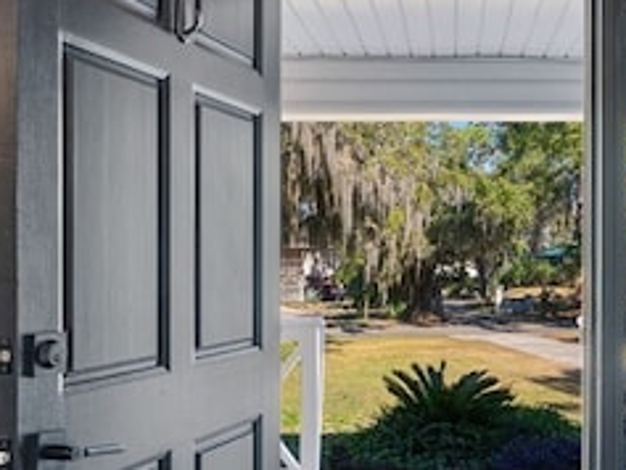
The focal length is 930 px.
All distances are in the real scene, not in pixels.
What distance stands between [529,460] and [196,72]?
210 inches

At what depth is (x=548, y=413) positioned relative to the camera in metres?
6.87

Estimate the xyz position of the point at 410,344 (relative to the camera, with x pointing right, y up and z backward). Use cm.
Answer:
(79, -88, -732)

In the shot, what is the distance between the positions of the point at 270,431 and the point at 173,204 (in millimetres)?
767

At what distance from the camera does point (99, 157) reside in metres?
1.79

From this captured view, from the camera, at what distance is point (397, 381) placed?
686 centimetres

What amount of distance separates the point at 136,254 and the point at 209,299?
0.32m

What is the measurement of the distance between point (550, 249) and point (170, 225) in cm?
570

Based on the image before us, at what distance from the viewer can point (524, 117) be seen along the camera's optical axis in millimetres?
5295

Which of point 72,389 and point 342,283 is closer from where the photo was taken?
point 72,389

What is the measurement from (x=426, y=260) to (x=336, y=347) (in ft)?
3.27

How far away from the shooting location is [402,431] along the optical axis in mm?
6725

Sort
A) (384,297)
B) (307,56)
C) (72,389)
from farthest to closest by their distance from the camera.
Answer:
(384,297)
(307,56)
(72,389)

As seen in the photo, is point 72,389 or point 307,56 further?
point 307,56

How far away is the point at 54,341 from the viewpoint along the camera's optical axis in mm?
1597

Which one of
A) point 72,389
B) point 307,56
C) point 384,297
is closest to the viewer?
point 72,389

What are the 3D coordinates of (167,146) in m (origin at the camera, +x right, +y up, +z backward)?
(-0.29, 0.18, -2.00)

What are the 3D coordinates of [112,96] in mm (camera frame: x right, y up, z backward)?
(-366, 256, -1827)

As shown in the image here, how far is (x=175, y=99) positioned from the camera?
203cm

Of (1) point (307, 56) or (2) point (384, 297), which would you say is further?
(2) point (384, 297)

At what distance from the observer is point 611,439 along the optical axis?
243cm

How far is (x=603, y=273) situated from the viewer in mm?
2445

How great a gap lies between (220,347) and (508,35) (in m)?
3.12
